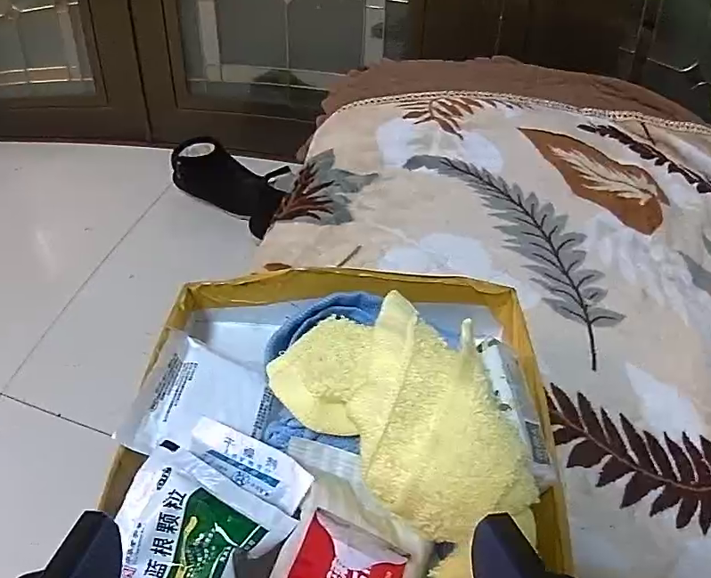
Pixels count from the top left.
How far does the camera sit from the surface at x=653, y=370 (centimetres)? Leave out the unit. 31.3
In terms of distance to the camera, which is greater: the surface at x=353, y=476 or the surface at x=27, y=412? surface at x=27, y=412
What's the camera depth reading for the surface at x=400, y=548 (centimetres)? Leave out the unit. 18.2
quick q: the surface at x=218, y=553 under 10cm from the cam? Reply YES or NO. NO
